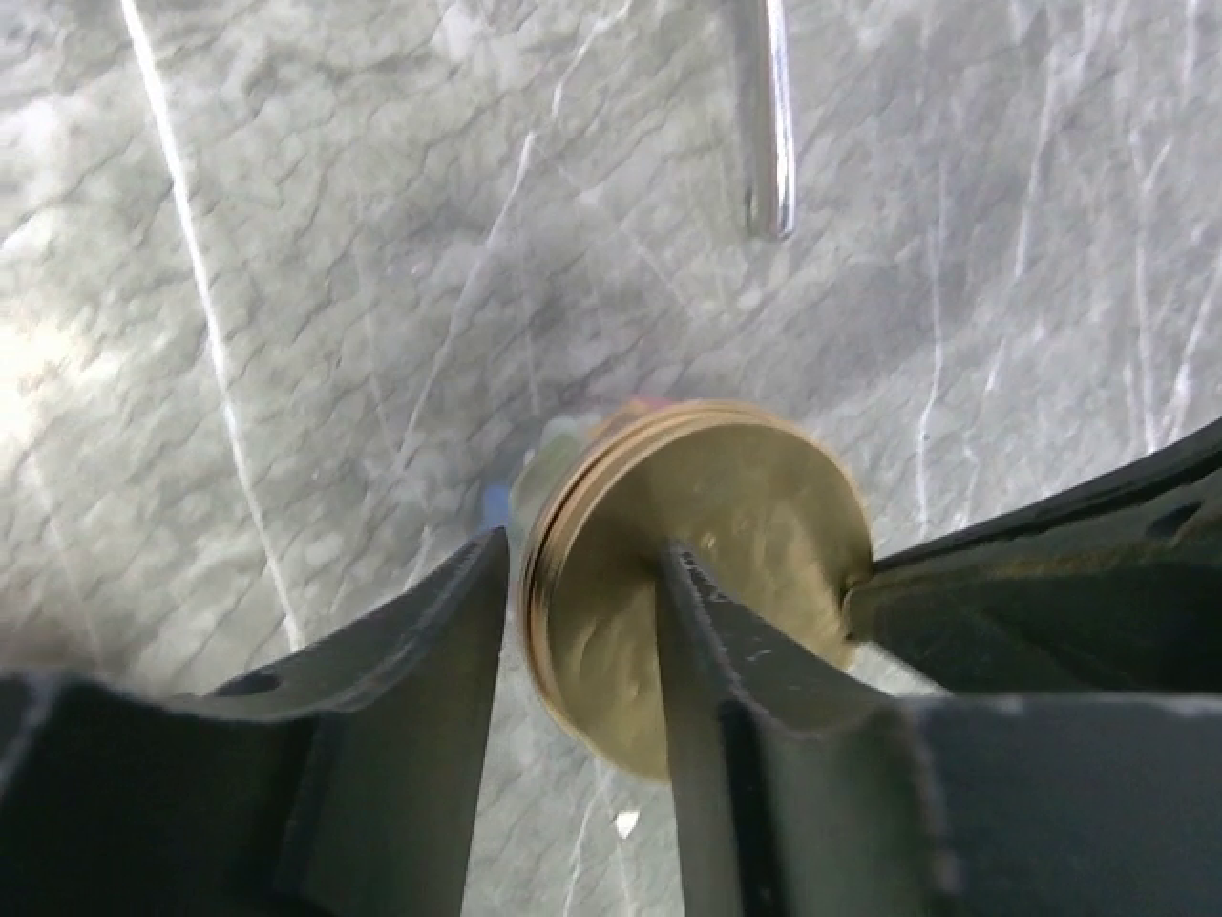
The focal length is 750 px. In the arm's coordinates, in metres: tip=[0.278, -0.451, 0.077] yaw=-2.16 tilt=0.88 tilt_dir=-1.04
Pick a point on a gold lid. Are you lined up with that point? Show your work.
Gold lid: at (718, 476)
Going straight down, the gripper lands at: (578, 552)
Gap right in the picture: about 0.029 m
Gap up in the picture: about 0.014 m
Picture right, in the arm's axes = (cos(yaw), sin(yaw)) = (cos(-2.16), sin(-2.16)) = (-0.556, -0.831)
Picture up, in the arm's axes = (-sin(yaw), cos(yaw)) = (0.831, -0.556)
Move = gap right * picture right + gap up * picture up = 0.029 * (-0.556, -0.831) + 0.014 * (0.831, -0.556) = (-0.004, -0.032) m
New position = tip + move = (0.278, -0.451) + (-0.004, -0.032) = (0.274, -0.483) m
Distance to move = sqrt((-0.004)^2 + (-0.032)^2) = 0.032 m
Lined up (within 0.02 m)? 0.032 >= 0.02, so no
